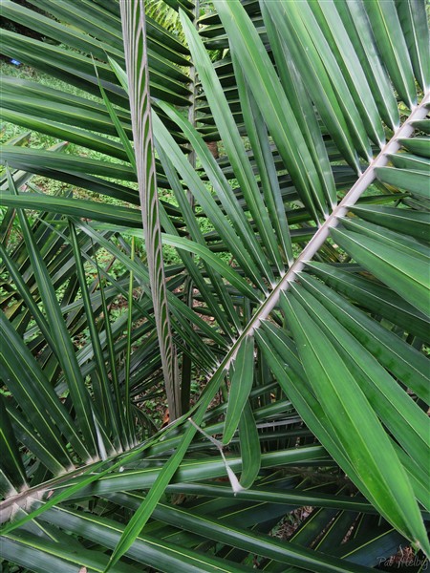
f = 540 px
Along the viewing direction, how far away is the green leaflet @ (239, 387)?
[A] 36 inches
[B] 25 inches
A
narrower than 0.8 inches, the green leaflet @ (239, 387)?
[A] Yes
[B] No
B
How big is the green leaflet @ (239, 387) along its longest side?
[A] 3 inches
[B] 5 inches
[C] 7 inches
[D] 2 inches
C
